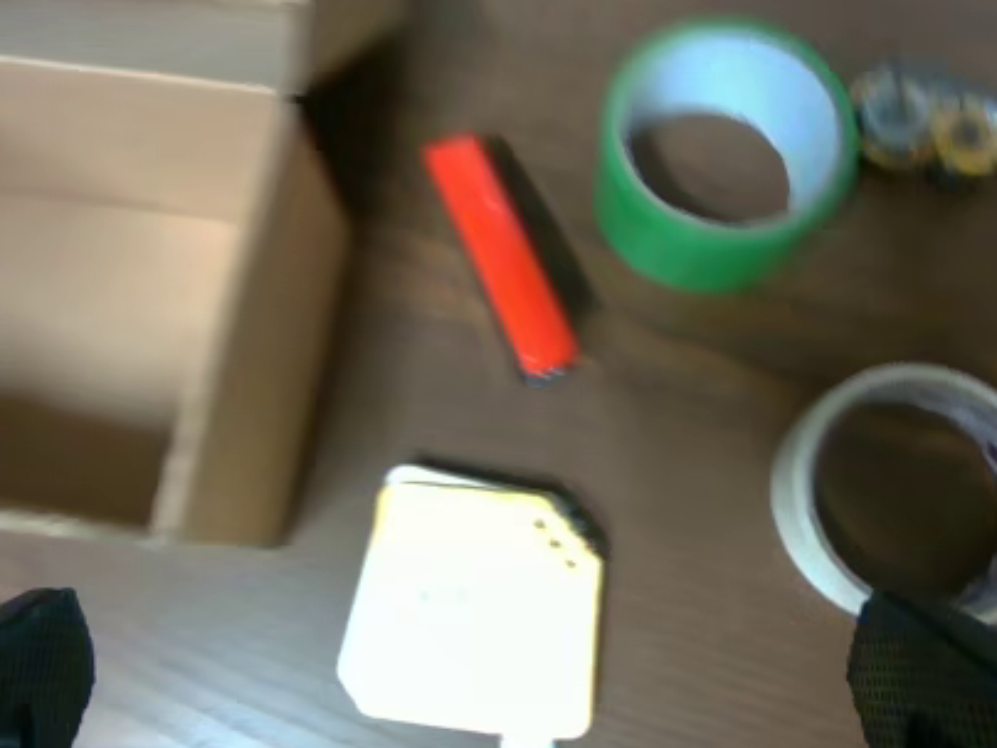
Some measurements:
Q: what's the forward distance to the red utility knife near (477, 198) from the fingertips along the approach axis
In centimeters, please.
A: It's 22.4 centimeters.
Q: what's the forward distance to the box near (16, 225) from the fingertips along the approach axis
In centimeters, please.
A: It's 26.5 centimeters.
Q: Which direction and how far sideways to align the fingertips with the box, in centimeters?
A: About 19.8 centimeters to the left, I think.
